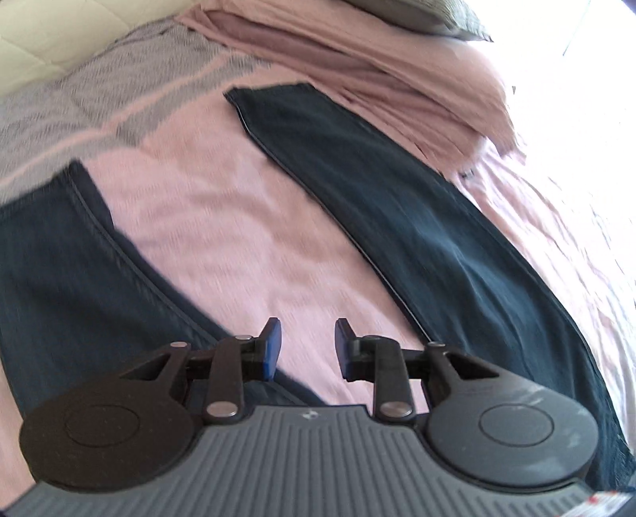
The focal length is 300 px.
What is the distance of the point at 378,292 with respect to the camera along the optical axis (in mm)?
260

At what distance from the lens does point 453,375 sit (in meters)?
0.071

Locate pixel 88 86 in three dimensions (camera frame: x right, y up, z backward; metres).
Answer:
(-0.395, 0.299, -0.346)

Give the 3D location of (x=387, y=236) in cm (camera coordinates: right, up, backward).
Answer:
(7.5, 1.8, -28.7)

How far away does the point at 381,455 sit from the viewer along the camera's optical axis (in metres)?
0.047

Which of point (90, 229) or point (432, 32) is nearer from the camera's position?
point (90, 229)

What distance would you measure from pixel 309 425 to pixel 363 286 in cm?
20.9

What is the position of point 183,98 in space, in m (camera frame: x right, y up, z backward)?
(-0.188, 0.231, -0.362)

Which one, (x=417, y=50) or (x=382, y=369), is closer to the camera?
(x=382, y=369)

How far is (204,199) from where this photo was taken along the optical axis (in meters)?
0.283

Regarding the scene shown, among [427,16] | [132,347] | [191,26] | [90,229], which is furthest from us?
[191,26]

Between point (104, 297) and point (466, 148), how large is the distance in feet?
1.611

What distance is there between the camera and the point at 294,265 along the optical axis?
25.7 centimetres

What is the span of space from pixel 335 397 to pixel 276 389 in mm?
42

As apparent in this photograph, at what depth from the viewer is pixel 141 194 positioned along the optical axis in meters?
0.269

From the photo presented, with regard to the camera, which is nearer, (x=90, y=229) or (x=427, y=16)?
(x=90, y=229)

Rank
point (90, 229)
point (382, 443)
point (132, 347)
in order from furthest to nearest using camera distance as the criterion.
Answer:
point (90, 229), point (132, 347), point (382, 443)

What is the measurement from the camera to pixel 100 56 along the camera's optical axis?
0.392m

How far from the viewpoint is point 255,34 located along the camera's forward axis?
480 mm

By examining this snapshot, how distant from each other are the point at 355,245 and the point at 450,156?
257 millimetres

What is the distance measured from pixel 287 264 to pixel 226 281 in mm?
55

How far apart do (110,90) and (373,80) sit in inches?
17.78

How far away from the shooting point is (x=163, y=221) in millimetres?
257
